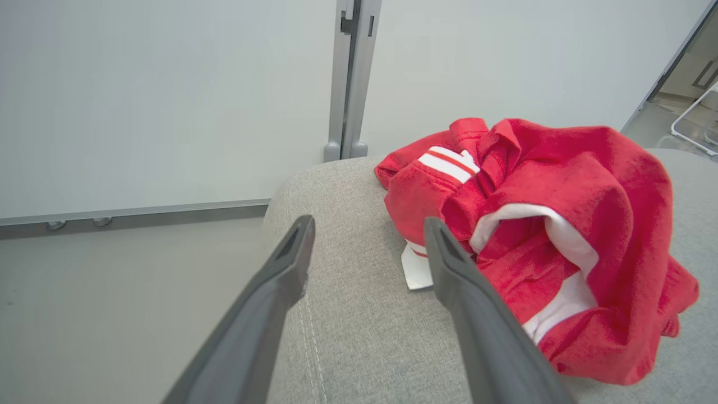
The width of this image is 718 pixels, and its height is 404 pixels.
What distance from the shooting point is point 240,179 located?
643mm

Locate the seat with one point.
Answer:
[348, 315]

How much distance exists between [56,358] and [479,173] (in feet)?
2.30

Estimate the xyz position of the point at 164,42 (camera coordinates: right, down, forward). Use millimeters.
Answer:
(-322, -264, 445)

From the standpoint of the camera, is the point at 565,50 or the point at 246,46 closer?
the point at 246,46

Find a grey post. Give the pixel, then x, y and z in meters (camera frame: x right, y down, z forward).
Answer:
(360,84), at (0.005, -0.248, 0.585)

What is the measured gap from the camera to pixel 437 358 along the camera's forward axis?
0.610 feet

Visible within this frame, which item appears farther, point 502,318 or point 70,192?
point 70,192

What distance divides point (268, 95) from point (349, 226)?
39.1cm

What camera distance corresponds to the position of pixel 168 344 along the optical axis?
48.0cm

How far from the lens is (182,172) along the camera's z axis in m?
0.59

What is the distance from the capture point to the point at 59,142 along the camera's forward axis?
1.587ft

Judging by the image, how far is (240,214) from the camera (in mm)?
755

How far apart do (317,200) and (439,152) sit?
17.0 centimetres

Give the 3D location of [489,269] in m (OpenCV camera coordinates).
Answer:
(0.088, 0.046, 0.184)

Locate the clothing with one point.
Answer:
[549, 224]

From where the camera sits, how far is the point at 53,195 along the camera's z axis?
539 millimetres

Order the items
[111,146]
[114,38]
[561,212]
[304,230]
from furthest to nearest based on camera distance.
[111,146], [114,38], [561,212], [304,230]

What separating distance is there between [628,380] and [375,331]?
15.1cm

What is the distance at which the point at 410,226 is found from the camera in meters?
0.21
